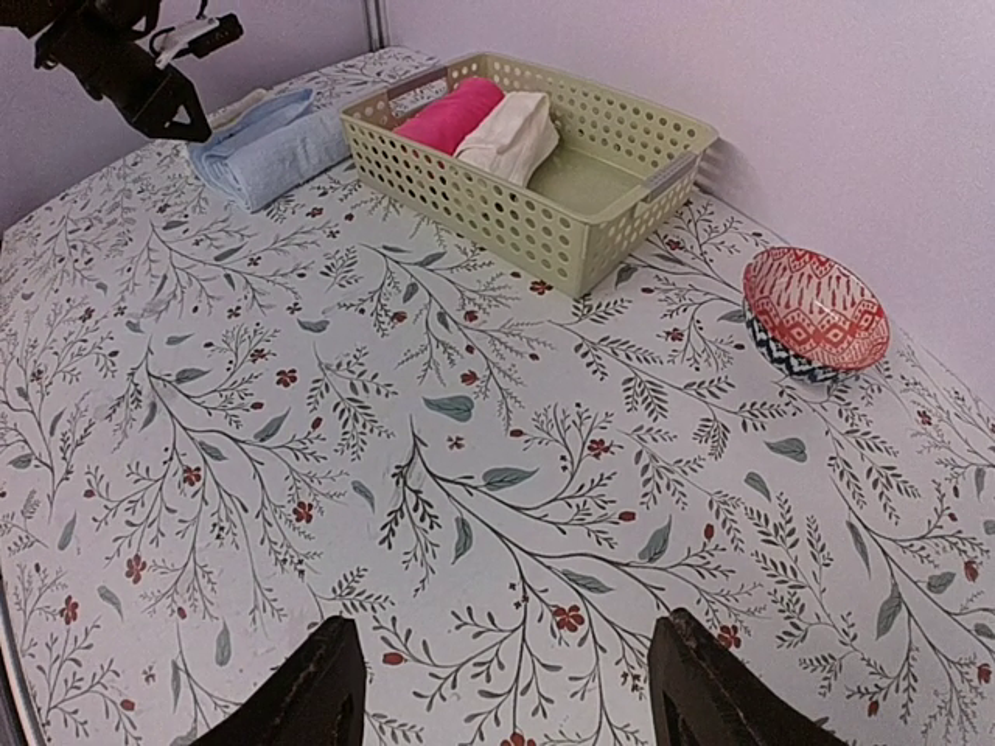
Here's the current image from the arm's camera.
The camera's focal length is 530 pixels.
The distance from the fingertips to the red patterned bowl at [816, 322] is 37 cm.
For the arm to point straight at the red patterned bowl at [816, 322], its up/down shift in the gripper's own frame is 3 cm down.
